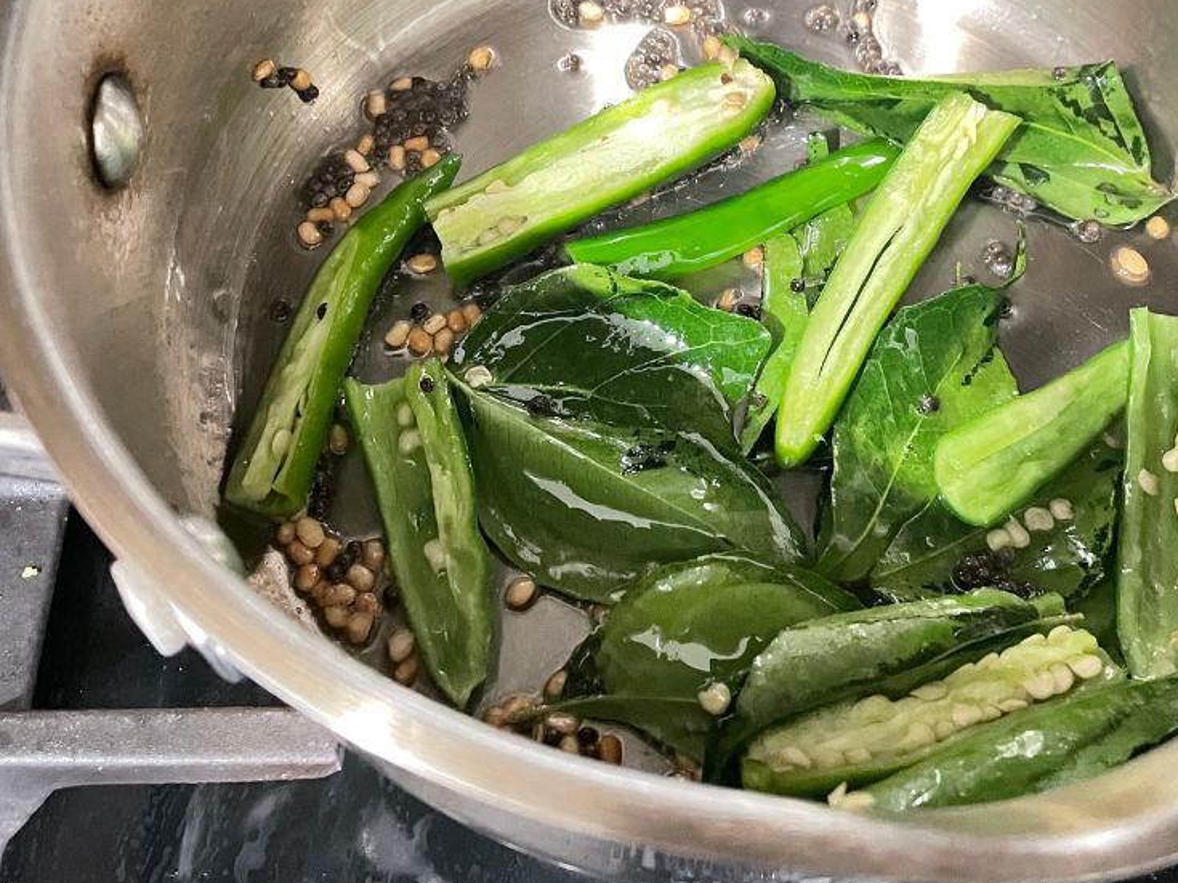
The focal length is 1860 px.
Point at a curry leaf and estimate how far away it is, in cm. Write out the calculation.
Position in the image: (1039, 156)
Edges: (731, 40), (1169, 194)
Apparent size = √((1169 - 731)² + (194 - 40)²) = 464 px
True size ≈ 5.0 cm
Distance = focal length × true size / apparent size = 1860 × 5.0 / 464 = 20.0 cm
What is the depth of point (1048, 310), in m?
0.20
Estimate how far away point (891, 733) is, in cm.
15.5
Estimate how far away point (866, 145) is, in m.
0.20
